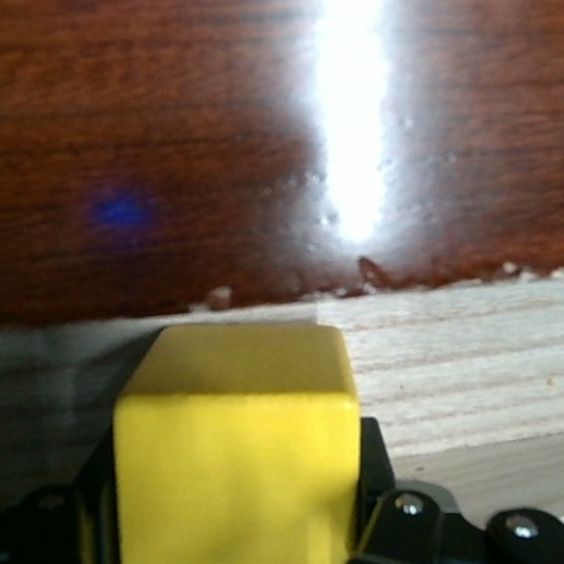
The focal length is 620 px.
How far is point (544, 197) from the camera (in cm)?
9.2
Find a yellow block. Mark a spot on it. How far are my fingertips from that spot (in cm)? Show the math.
Where the fingertips would meet: at (251, 450), depth ≈ 16.4 cm
Yellow block: at (235, 415), depth ≈ 11.9 cm
Ahead = object depth − fingertip depth = 11.9 − 16.4 = -4.5 cm
Right of the fingertips ≈ 0.0 cm
Down from the fingertips ≈ -2.3 cm
Straight-line distance = √(ahead² + right² + down²) = √((-4.5)² + 0.0² + (-2.3)²) = 5.1 cm
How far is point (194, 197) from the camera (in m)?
0.083
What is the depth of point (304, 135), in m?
0.084
